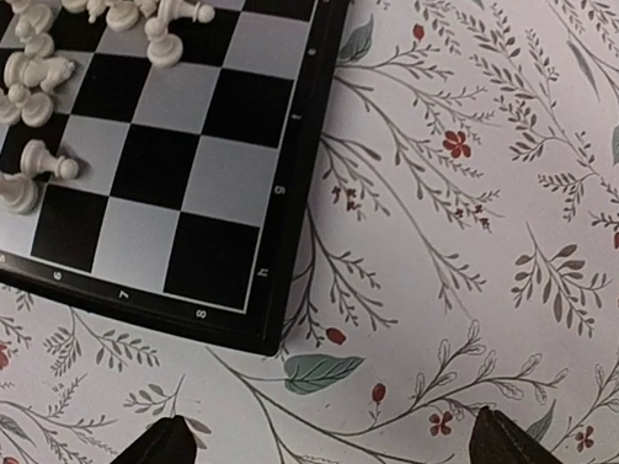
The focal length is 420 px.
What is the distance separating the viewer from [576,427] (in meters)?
0.17

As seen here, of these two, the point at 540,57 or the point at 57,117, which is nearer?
the point at 57,117

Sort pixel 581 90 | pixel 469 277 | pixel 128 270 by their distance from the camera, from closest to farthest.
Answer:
pixel 128 270 < pixel 469 277 < pixel 581 90

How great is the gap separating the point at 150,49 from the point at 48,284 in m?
0.11

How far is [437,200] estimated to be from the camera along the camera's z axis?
0.18 meters

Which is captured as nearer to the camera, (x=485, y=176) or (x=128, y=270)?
(x=128, y=270)

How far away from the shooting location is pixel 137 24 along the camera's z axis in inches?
6.60

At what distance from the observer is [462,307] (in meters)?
0.17

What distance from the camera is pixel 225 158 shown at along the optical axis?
160 mm

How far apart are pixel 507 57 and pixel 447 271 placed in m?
0.12

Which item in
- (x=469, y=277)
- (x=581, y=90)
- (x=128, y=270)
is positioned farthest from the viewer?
(x=581, y=90)

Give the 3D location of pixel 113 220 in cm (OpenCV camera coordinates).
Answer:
(-7.7, -0.4, 15.4)

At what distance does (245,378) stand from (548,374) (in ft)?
0.46

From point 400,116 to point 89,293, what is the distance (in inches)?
6.09

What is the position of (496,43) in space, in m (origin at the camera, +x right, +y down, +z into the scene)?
(0.101, -0.102, 0.196)

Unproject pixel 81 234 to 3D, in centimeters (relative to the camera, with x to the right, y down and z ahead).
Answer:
(-9.2, 0.1, 15.2)

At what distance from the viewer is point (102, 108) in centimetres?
16.0

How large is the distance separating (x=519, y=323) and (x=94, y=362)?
191 mm

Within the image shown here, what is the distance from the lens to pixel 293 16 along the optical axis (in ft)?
0.56

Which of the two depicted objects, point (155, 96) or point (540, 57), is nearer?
point (155, 96)

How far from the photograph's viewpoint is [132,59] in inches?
6.49

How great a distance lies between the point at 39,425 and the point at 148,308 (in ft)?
0.29

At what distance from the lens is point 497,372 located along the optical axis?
0.17 metres
